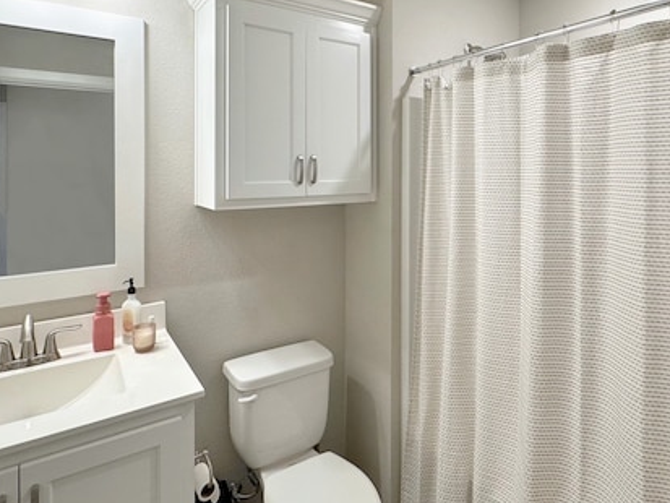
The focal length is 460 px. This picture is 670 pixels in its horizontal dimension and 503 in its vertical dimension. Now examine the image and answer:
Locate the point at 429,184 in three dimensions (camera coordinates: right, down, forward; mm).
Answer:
(380, -267, 1792)

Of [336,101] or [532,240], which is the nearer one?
[532,240]

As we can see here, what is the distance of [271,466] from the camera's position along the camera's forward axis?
6.12ft

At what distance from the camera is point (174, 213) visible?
6.14 feet

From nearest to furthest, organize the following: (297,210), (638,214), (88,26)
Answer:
(638,214) < (88,26) < (297,210)

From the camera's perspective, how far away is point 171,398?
1.32 meters

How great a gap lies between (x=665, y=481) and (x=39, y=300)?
1.95 m

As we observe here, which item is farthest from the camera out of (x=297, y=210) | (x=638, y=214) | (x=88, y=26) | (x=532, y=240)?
(x=297, y=210)

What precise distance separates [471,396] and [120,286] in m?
1.34

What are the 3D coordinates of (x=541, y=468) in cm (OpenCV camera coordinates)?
(65, 67, 138)

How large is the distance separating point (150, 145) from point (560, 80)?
1445mm

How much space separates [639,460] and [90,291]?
5.93 ft

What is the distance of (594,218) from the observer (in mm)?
1255

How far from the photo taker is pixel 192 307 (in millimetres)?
1937

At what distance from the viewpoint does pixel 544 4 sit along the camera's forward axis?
2.18 m

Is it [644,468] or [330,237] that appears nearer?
[644,468]

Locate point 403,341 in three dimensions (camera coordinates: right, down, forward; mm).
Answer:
(306, 391, 1997)

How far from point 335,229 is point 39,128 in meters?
1.18

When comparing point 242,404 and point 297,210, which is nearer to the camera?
point 242,404

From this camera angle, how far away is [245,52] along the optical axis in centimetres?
166

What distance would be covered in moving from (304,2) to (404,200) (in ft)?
2.79

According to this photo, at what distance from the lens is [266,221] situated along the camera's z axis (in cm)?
207

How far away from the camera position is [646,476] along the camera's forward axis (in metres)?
1.16
